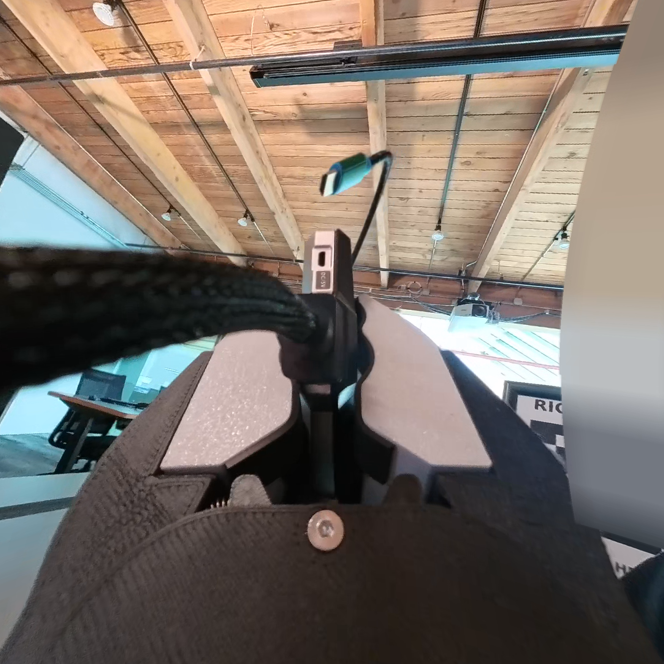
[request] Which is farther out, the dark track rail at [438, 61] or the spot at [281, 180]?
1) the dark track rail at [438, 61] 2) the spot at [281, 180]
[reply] 2) the spot at [281, 180]
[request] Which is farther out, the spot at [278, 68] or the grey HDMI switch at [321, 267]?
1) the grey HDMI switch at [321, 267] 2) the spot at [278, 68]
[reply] 2) the spot at [278, 68]
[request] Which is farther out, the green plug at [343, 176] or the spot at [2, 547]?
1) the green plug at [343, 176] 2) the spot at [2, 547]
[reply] 2) the spot at [2, 547]
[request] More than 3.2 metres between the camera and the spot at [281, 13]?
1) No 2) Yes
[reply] 1) No
